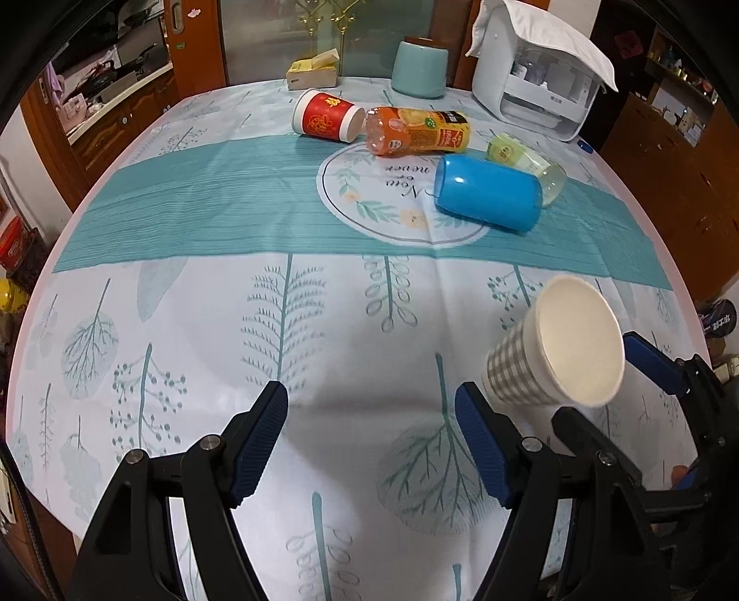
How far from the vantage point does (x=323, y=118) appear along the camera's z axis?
288mm

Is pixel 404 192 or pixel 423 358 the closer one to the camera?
pixel 423 358

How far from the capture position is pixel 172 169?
0.293 meters

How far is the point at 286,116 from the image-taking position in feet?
1.214

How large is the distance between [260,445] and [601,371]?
0.578 feet

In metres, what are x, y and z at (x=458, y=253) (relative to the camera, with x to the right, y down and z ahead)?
(0.083, -0.055, 0.247)

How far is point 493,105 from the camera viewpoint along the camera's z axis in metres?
0.426

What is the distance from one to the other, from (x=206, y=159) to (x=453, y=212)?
1.078 feet

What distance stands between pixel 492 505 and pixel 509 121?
645 mm

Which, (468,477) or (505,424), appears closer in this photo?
(505,424)

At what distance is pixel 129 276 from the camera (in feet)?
0.682

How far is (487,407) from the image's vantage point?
9.2cm

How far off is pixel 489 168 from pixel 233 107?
489 mm

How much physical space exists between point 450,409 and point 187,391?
7.29 inches

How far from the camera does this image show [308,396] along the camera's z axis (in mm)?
177

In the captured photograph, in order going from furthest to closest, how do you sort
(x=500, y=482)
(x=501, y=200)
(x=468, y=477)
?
1. (x=501, y=200)
2. (x=468, y=477)
3. (x=500, y=482)

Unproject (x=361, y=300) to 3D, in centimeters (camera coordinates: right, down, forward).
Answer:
(-0.5, -1.0, 21.5)

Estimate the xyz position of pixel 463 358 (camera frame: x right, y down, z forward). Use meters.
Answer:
(0.070, 0.033, 0.198)

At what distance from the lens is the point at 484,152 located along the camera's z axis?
35.5cm

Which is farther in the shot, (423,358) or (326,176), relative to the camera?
(326,176)

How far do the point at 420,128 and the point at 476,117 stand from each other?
0.917 ft

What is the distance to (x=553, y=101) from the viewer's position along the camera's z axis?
362 mm

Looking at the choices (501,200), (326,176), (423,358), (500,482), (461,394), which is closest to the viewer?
(500,482)
